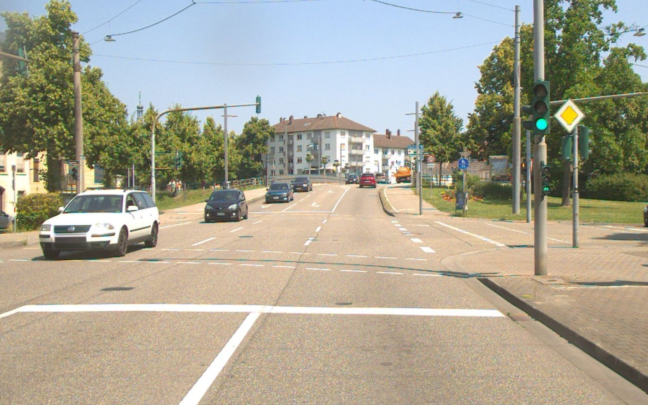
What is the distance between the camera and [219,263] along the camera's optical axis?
1478 cm

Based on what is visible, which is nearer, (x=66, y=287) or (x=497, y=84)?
(x=66, y=287)

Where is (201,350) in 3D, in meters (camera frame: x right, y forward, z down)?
(-1.14, 6.96, 1.32)

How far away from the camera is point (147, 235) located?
1878cm

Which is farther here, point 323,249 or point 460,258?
point 323,249

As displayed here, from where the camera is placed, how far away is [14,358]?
672 cm

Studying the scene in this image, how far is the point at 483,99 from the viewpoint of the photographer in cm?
7238

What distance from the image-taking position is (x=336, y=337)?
7.66 m

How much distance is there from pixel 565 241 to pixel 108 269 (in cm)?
1369

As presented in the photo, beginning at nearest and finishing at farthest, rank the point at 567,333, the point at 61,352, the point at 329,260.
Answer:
the point at 61,352 → the point at 567,333 → the point at 329,260

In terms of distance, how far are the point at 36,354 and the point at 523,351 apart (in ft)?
14.9

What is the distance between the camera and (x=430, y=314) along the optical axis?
912cm

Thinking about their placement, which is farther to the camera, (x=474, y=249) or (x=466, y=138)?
(x=466, y=138)

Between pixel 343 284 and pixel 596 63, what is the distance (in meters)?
48.9

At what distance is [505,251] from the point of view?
18407 millimetres

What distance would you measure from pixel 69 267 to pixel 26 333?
277 inches

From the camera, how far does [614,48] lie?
50.1 meters

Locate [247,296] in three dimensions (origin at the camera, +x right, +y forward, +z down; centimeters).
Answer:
(-107, 1050, 127)

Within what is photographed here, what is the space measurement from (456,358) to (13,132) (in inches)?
1569

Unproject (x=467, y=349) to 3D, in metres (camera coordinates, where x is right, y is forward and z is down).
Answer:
(1.40, 7.11, 1.36)

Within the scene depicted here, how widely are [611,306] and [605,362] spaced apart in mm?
2544

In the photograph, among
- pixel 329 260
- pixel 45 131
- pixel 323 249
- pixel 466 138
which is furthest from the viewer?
pixel 466 138

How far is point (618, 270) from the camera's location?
13.3 metres
